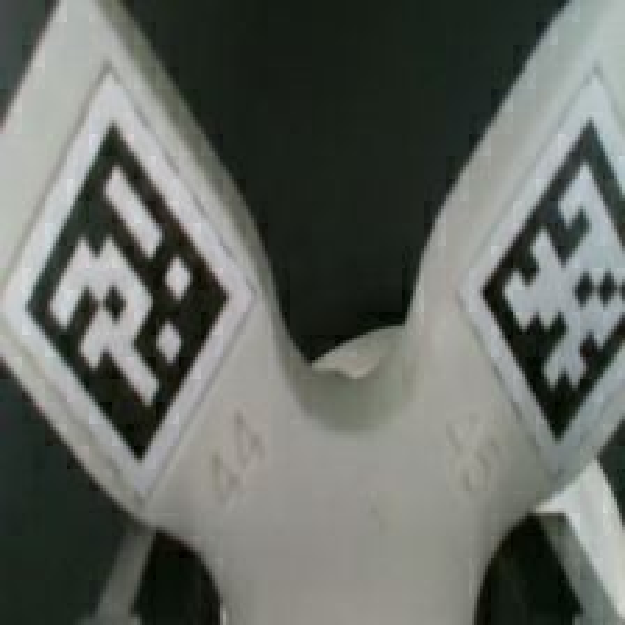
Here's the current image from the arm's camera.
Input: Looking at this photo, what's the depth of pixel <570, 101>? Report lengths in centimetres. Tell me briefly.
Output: Looking through the camera, pixel <570, 101> is about 5.9 cm away.
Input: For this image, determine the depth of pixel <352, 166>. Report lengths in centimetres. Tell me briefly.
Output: The distance from the camera to pixel <352, 166> is 16.2 cm.
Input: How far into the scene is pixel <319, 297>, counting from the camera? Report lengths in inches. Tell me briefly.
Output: The depth of pixel <319, 297> is 6.7 in.
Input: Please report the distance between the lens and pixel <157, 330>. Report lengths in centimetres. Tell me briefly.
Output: Measured from the camera, pixel <157, 330> is 6.3 cm away.
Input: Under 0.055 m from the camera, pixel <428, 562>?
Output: Nope
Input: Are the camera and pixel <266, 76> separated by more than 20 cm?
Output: Nope
